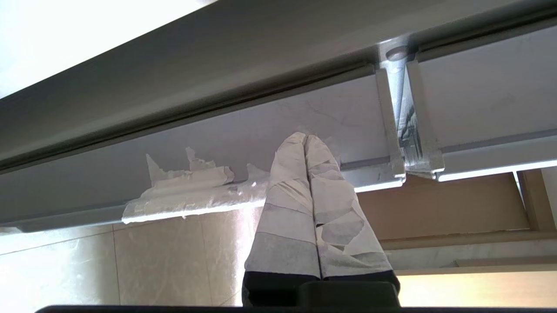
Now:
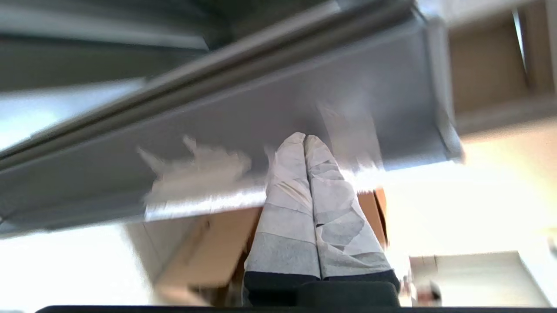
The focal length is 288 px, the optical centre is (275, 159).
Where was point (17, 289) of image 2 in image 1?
out of view
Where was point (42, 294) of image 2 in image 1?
out of view
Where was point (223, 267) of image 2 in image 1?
out of view
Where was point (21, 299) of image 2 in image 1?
out of view
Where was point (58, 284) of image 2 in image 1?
out of view
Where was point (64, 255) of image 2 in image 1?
out of view
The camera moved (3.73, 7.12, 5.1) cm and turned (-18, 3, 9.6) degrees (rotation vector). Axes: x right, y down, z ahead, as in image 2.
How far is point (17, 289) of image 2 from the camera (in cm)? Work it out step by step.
In image 1: out of view, so can't triangulate
Depth ≈ 95.5 cm
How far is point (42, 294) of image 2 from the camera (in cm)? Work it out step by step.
In image 1: out of view, so can't triangulate
Depth ≈ 100.8 cm
